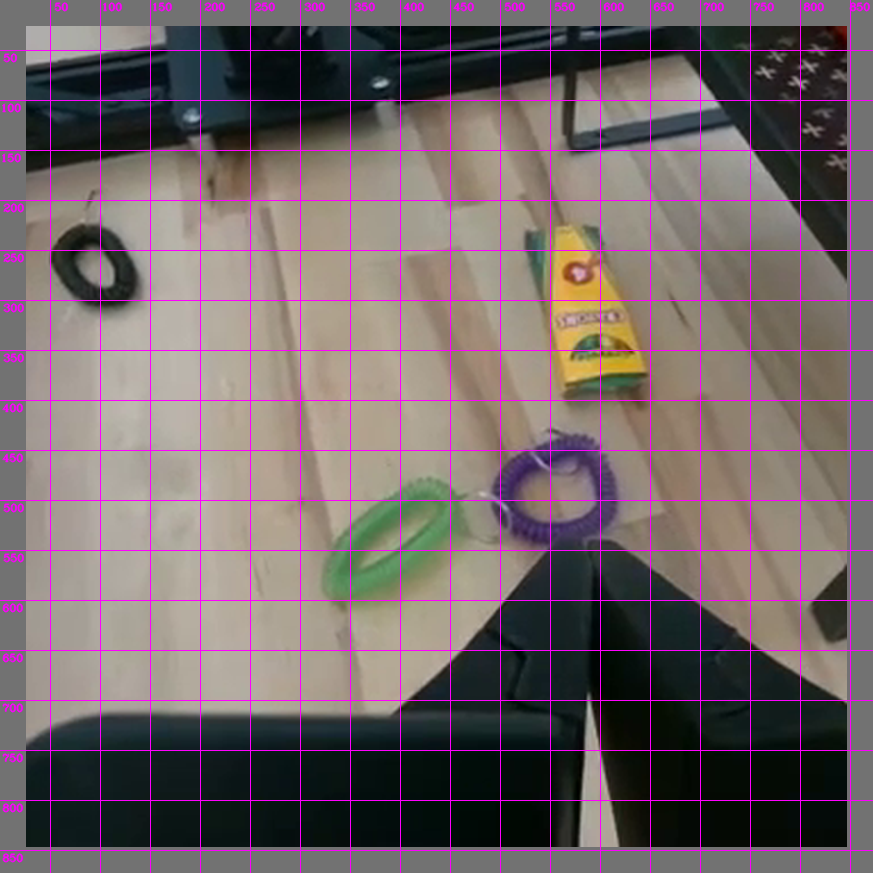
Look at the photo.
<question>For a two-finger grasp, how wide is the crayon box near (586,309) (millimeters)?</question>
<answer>37</answer>
